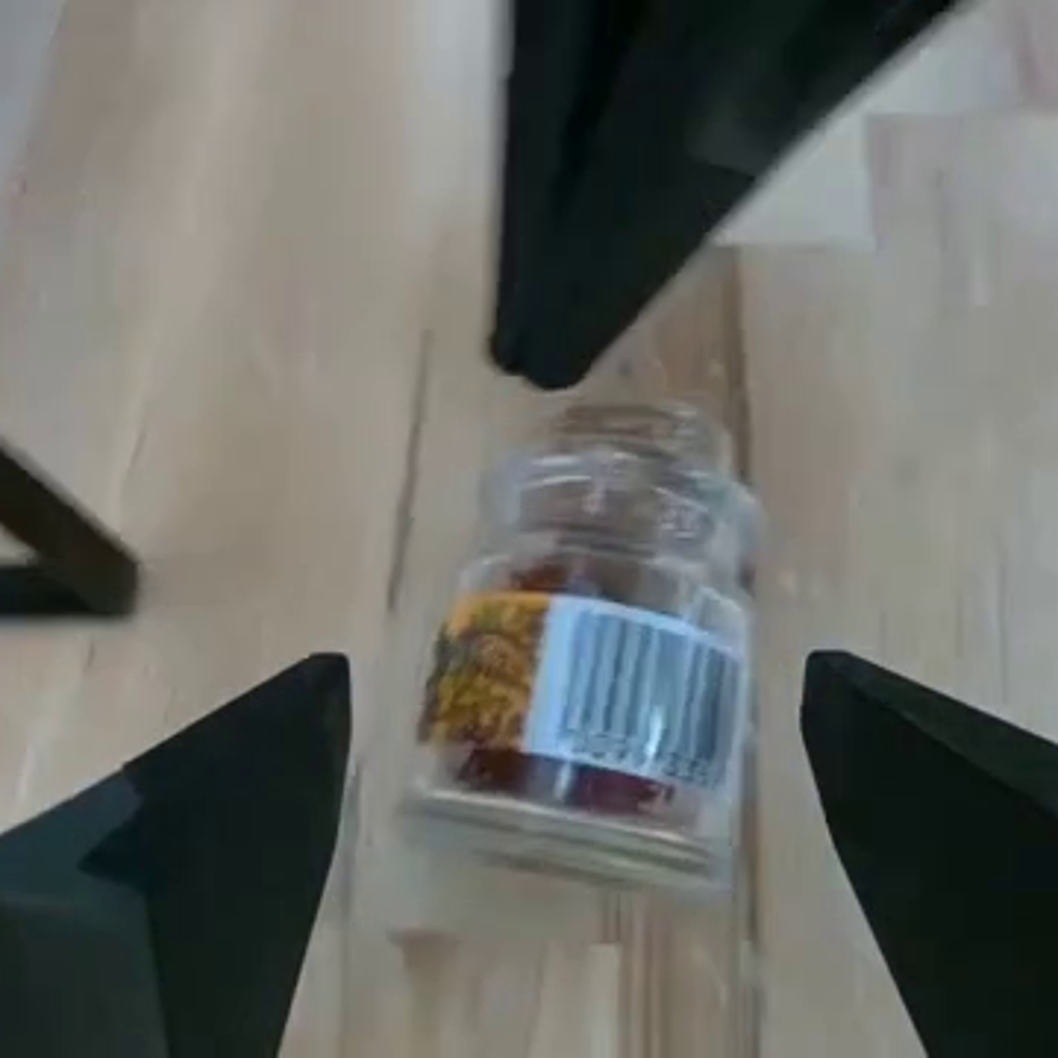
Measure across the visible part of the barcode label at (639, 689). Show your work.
True span ~ 1.8 cm
Endpoints: (621, 772), (656, 614)
Span in pixels = sqrt((656 - 621)**2 + (772 - 614)**2) = 162 px
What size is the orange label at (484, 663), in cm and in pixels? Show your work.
True span ~ 1.7 cm
Endpoints: (469, 743), (497, 596)
Span in pixels = sqrt((497 - 469)**2 + (743 - 596)**2) = 150 px
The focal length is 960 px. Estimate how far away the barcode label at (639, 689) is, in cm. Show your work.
Distance from the camera = focal length * true span / span in pixels = 960 * 1.8 / 162 = 10.7 cm
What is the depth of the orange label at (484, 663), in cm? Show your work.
Distance from the camera = focal length * true span / span in pixels = 960 * 1.7 / 150 = 10.9 cm
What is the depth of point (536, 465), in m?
0.12
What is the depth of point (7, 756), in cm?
14.9
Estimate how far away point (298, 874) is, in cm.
8.8
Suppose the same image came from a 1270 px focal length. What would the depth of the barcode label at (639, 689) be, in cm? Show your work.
Distance from the camera = focal length * true span / span in pixels = 1270 * 1.8 / 162 = 14.1 cm
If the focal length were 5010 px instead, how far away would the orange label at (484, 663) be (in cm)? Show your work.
Distance from the camera = focal length * true span / span in pixels = 5010 * 1.7 / 150 = 56.8 cm
